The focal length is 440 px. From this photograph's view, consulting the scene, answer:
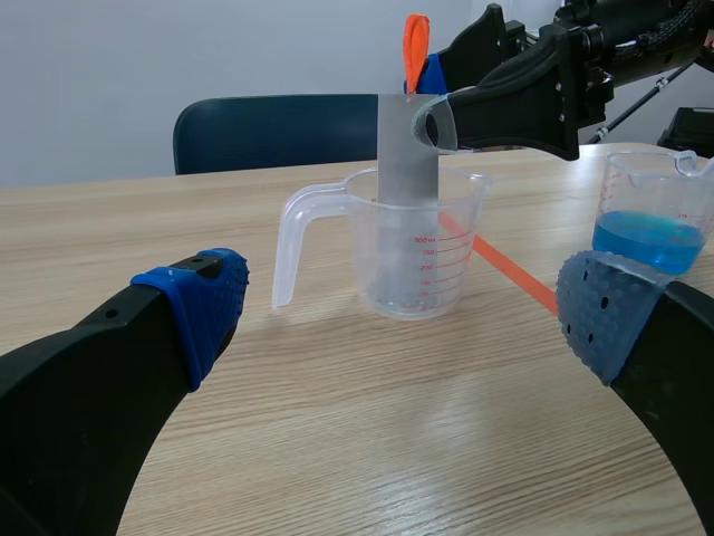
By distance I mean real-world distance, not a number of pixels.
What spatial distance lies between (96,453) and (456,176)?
281mm

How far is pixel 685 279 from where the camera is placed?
0.360 meters

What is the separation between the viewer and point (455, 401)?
0.236 m

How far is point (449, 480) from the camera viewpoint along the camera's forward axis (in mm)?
193

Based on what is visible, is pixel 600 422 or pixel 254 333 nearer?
pixel 600 422

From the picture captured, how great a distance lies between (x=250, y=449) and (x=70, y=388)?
156 millimetres

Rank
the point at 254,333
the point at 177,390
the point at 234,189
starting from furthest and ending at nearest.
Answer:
1. the point at 234,189
2. the point at 254,333
3. the point at 177,390

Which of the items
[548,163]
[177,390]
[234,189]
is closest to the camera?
[177,390]

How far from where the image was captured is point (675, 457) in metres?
0.085

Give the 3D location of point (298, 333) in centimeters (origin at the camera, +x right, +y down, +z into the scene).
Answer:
(-4.1, 3.8, 29.0)

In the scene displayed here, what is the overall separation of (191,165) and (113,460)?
0.682 metres

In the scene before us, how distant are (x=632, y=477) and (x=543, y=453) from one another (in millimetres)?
38

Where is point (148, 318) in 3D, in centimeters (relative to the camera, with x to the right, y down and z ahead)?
(-4.1, 0.8, 8.4)

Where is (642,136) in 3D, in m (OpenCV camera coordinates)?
(0.965, -0.478, 1.490)

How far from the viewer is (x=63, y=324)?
0.965 ft

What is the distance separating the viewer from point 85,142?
82.8cm

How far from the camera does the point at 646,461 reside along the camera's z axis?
203 mm

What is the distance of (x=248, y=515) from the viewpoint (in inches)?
6.98

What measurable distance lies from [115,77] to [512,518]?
93.2 cm

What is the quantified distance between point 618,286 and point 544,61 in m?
0.154

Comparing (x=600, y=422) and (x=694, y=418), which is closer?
(x=694, y=418)

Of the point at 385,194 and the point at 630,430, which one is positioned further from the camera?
the point at 385,194

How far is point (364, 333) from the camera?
0.954 feet
